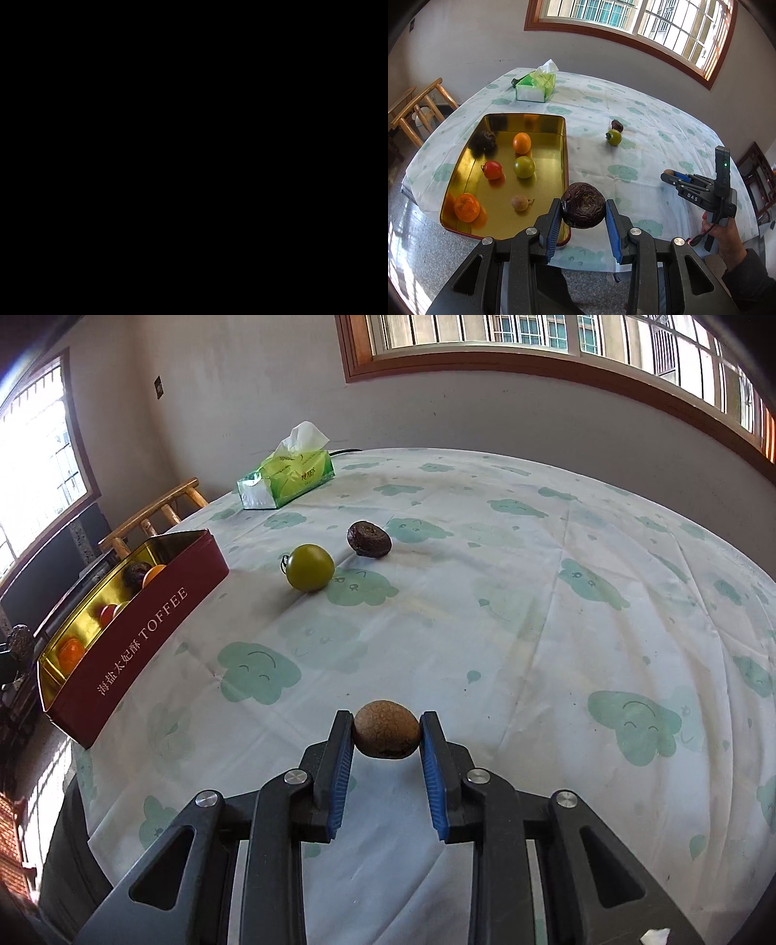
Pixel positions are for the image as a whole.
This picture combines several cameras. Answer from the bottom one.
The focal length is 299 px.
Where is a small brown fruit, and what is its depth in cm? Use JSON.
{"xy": [387, 735], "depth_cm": 10.6}
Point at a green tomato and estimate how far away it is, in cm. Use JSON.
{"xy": [310, 567], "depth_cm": 20.4}
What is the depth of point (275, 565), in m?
0.26
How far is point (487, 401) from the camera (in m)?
0.61
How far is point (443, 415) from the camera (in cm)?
71.3
